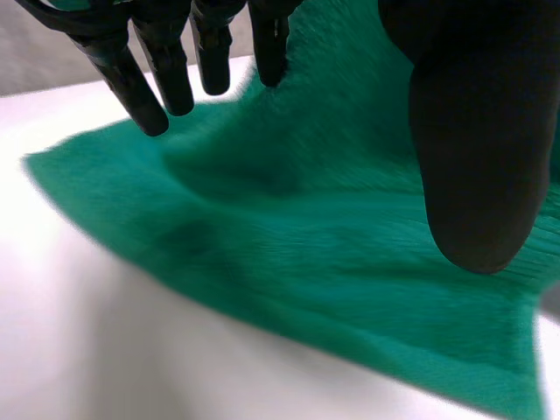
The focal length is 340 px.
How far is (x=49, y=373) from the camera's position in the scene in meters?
0.15

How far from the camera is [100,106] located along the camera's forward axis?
18.84 inches

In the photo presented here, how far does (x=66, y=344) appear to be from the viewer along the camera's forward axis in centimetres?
16.0

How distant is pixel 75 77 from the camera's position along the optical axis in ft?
1.86

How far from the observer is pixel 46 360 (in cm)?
15.3

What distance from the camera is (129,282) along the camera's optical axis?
190 millimetres

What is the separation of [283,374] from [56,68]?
24.19 inches

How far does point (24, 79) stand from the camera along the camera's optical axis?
20.69 inches

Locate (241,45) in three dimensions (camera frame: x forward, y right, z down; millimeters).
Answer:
(750, -87, -369)

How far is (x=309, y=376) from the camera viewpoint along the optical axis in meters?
0.15

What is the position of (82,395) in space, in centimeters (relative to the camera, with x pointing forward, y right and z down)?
(14.2, -8.3, 7.6)

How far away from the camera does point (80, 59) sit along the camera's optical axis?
56.2 centimetres

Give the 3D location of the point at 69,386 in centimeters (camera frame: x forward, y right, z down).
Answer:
(14.5, -9.0, 7.4)
